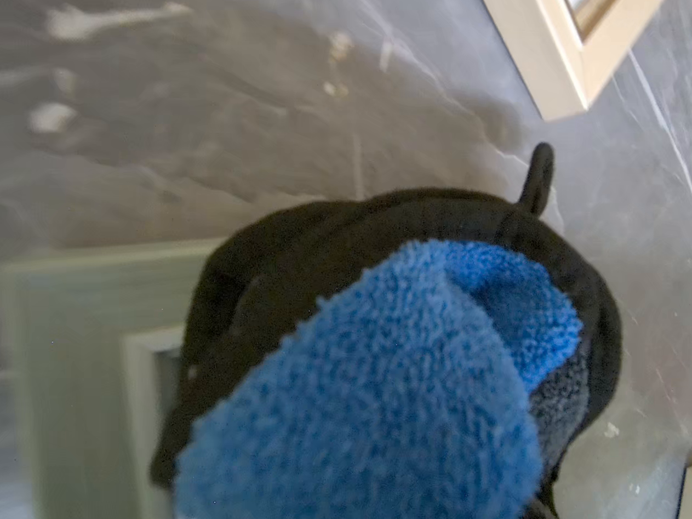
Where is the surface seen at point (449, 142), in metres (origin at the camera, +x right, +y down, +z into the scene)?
(0.039, -0.041, 0.131)

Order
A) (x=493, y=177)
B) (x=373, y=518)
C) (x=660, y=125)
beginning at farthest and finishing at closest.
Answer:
(x=660, y=125), (x=493, y=177), (x=373, y=518)

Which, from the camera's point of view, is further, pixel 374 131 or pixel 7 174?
pixel 374 131

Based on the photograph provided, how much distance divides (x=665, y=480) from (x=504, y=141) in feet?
0.869

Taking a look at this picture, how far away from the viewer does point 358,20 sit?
11.4cm

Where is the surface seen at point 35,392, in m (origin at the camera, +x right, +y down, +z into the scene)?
(-0.072, 0.029, 0.101)

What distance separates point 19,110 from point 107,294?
4.2 cm

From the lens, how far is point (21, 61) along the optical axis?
0.297 ft

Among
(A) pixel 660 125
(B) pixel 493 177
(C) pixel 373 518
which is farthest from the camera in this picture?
(A) pixel 660 125

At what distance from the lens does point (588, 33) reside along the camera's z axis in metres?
0.130

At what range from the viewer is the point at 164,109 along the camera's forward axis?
101mm

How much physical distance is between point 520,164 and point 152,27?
0.434ft

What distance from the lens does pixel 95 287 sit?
101 mm

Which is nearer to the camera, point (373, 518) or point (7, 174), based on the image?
point (373, 518)

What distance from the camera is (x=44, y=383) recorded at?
101 millimetres

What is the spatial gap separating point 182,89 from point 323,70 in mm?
39

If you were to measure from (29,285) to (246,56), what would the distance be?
2.91 inches

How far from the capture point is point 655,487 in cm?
22.8

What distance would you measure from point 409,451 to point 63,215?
9.5 cm

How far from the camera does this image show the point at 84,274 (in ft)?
0.329

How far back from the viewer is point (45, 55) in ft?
0.300

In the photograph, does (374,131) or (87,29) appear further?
(374,131)

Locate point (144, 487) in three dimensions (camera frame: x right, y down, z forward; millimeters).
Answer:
(-53, 58, 112)
